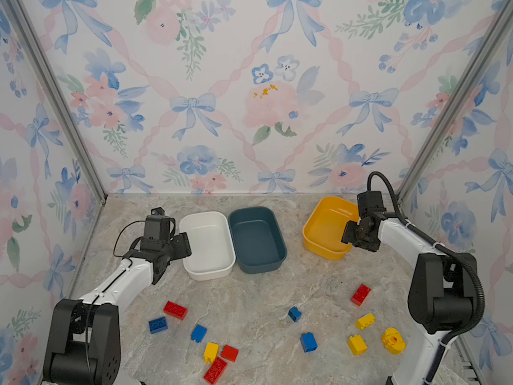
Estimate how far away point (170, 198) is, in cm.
122.2
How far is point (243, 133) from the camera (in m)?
1.06
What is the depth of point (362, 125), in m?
1.03
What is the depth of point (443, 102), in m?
0.97
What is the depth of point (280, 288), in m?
0.98
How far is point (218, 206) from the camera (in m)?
1.20
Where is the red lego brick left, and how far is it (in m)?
(174, 309), 0.911 m
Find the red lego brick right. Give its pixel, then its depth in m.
(360, 296), 0.943 m
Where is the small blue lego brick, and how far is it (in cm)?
(295, 314), 89.6 cm
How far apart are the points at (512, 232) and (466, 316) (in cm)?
39.8
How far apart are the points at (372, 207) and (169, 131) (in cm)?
68.0
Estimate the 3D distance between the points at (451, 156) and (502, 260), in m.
0.36
